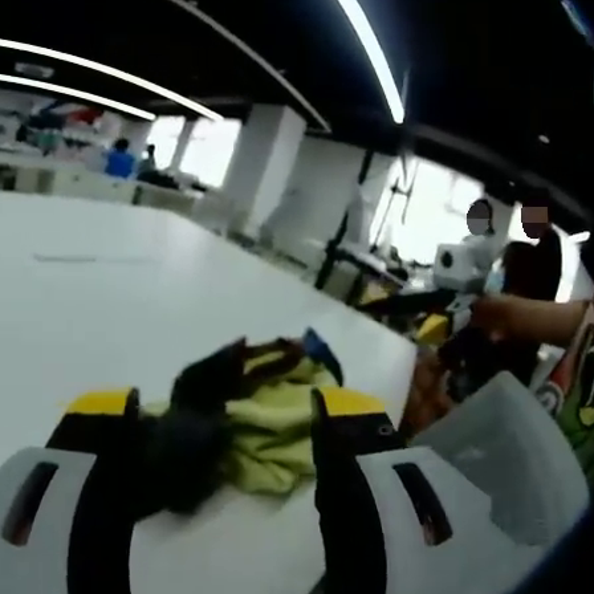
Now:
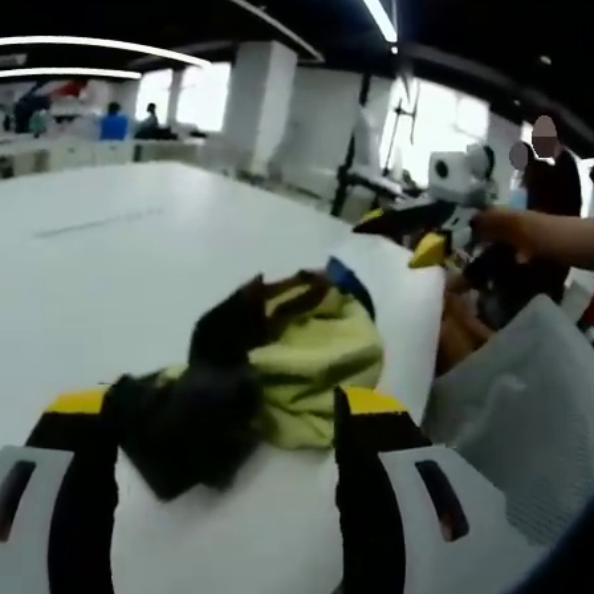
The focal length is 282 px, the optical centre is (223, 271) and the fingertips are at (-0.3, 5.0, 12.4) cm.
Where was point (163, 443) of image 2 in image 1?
[141, 469]
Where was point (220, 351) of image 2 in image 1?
[200, 398]
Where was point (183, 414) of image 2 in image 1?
[164, 447]
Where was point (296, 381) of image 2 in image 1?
[263, 433]
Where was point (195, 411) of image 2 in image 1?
[173, 446]
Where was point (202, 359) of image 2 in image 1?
[183, 403]
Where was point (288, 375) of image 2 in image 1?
[257, 427]
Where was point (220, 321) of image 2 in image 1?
[203, 373]
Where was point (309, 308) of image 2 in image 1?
[283, 372]
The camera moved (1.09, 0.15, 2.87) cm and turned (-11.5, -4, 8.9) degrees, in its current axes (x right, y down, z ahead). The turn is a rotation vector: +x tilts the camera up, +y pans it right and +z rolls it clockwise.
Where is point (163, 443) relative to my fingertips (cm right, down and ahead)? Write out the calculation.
Same point in image 1: (141, 469)
Lens distortion: too large to triangulate
Depth: about 14.0 cm
Right of the camera: about -3.5 cm
Down from the camera: about 10.0 cm
From the fingertips = (right, down, depth) - fingertips = (-3.5, 10.0, 14.0) - (-0.3, 5.0, 12.4) = (-3.2, 5.0, 1.6) cm
Would the fingertips close on that exact spot? no
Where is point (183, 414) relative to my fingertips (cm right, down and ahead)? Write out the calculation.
Same point in image 1: (164, 447)
Lens distortion: too large to triangulate
Depth: about 14.4 cm
Right of the camera: about -2.2 cm
Down from the camera: about 8.1 cm
From the fingertips = (right, down, depth) - fingertips = (-2.2, 8.1, 14.4) - (-0.3, 5.0, 12.4) = (-1.9, 3.1, 2.0) cm
Would the fingertips close on that exact spot? no
